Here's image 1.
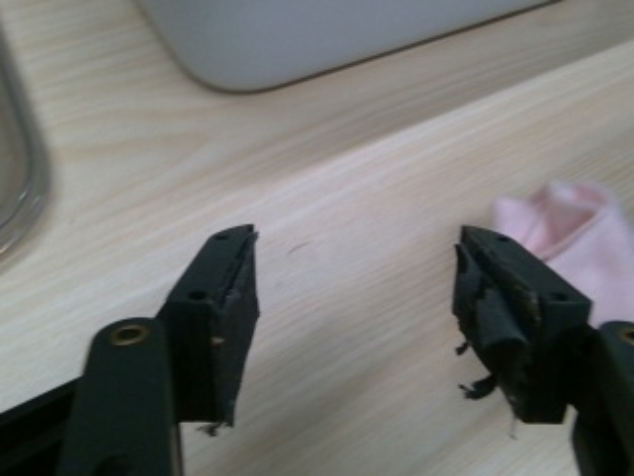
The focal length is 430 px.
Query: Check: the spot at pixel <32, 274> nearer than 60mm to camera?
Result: No
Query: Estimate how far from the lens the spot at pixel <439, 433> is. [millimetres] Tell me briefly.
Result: Looks like 123mm.
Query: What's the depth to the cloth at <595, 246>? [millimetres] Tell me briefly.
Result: Maybe 116mm.
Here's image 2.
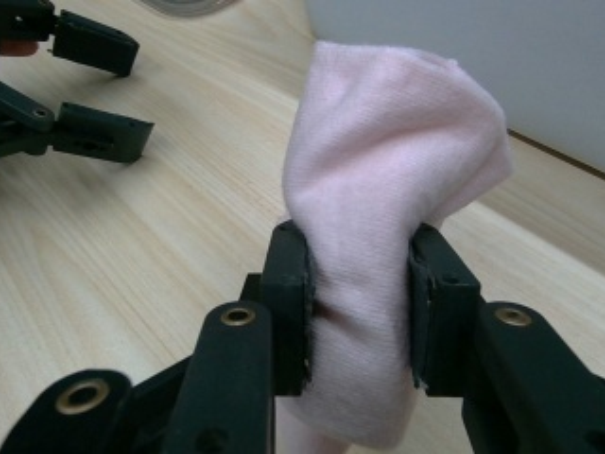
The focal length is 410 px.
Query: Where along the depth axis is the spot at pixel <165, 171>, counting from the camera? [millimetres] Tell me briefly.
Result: 206mm, roughly.
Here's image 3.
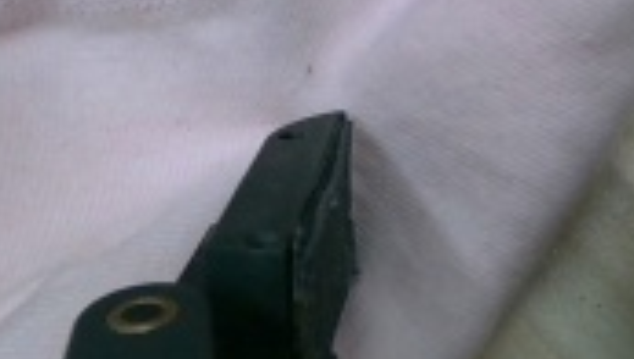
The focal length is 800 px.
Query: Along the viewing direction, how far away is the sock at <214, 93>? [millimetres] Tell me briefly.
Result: Close to 108mm.
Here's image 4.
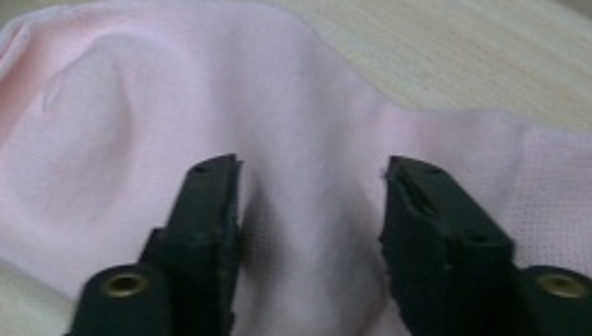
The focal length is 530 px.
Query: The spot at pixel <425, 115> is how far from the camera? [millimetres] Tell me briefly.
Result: The camera is 128mm from the spot at pixel <425, 115>.
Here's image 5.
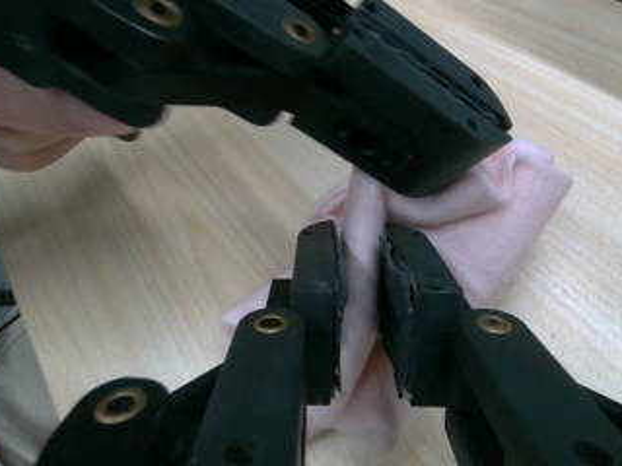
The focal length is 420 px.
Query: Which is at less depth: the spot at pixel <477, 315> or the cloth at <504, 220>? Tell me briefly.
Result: Closer: the spot at pixel <477, 315>
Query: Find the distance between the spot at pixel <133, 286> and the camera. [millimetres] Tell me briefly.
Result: Around 149mm.
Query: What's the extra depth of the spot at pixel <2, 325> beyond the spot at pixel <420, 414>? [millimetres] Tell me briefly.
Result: Close to 151mm.
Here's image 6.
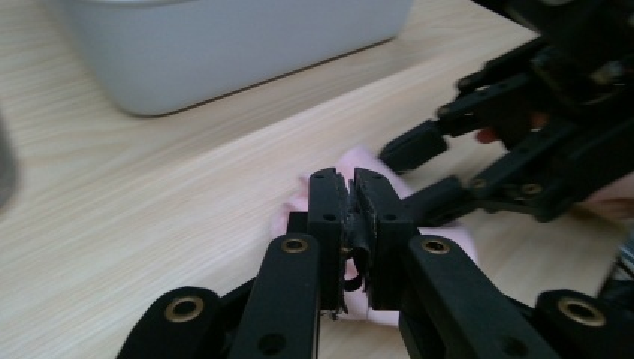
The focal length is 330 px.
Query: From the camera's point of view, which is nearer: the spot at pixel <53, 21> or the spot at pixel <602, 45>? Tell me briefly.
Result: The spot at pixel <602, 45>.
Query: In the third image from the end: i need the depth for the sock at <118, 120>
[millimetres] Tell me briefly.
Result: Approximately 111mm.
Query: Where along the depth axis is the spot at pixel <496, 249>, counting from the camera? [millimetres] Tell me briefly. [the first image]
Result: It's 91mm away.
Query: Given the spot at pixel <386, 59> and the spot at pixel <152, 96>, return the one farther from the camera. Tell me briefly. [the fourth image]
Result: The spot at pixel <386, 59> is further.
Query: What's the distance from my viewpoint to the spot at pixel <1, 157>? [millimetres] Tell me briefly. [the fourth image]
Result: Approximately 122mm.
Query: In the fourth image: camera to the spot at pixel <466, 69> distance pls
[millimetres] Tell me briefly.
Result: Approximately 137mm.
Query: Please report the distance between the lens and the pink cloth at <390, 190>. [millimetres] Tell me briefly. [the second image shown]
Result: 81mm or so.
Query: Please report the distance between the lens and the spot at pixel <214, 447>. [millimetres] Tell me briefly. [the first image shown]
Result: Around 114mm.
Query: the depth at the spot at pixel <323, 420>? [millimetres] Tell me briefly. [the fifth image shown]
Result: 95mm or so.
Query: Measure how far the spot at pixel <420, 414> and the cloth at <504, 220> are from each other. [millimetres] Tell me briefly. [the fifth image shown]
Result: Around 54mm, point to point.
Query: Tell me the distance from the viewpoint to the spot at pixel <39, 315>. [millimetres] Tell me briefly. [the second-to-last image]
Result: It's 152mm away.
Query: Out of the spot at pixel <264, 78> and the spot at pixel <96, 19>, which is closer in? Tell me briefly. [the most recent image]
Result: the spot at pixel <96, 19>
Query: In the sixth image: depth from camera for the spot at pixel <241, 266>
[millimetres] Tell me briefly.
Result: Close to 164mm.
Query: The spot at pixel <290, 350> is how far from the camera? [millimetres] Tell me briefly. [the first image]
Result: That's 130mm.
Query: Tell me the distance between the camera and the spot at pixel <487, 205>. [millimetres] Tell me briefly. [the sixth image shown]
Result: About 151mm from the camera.
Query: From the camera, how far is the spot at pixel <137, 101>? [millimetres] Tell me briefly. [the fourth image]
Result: Somewhere near 114mm.
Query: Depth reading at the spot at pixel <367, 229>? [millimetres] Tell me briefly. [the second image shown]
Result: 80mm from the camera.
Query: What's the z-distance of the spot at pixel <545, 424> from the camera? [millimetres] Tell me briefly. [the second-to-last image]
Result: I'd estimate 44mm.
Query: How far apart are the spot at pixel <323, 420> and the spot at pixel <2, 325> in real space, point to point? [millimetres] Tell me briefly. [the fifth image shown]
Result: Around 251mm.
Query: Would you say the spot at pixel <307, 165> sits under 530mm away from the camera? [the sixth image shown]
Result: Yes
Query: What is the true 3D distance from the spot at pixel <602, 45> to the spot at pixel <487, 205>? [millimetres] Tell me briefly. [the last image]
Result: It's about 75mm.
